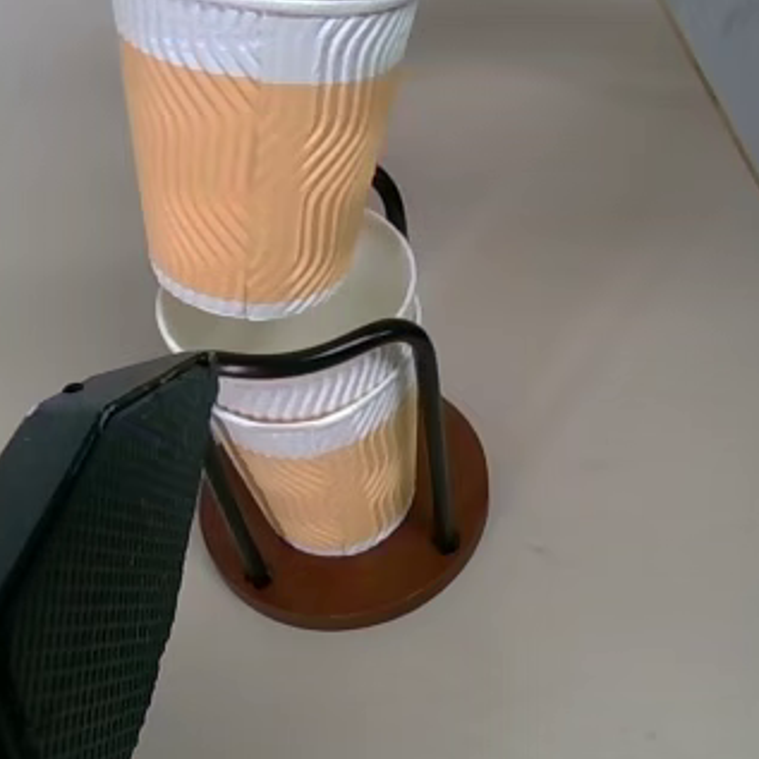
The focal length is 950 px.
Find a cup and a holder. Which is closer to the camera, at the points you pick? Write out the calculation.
Cup: pixel (259, 80), depth: about 19.6 cm
Holder: pixel (295, 587), depth: about 30.2 cm
Compare the depths: 19.6 < 30.2
Answer: cup
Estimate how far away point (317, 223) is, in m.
0.228
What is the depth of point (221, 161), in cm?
21.1
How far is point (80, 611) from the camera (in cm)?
6.9
